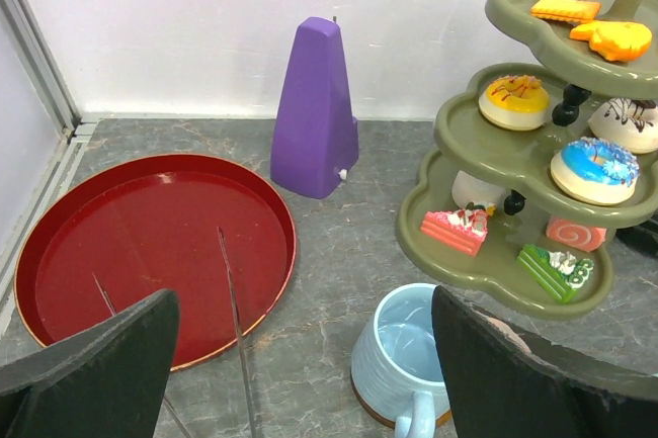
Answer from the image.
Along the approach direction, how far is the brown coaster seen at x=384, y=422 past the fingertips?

Roughly 44 millimeters.

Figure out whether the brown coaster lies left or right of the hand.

Right.

